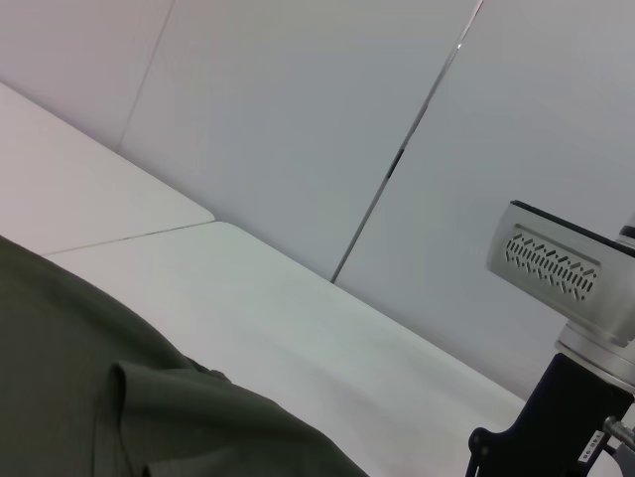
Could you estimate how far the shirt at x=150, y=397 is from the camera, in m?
0.372 meters
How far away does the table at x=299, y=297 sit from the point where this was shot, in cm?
71.4 centimeters
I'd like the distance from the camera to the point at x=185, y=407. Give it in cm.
38.2 centimeters
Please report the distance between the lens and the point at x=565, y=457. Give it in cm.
34.1 centimeters
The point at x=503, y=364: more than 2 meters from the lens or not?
nope
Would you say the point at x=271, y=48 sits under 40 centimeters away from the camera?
nope
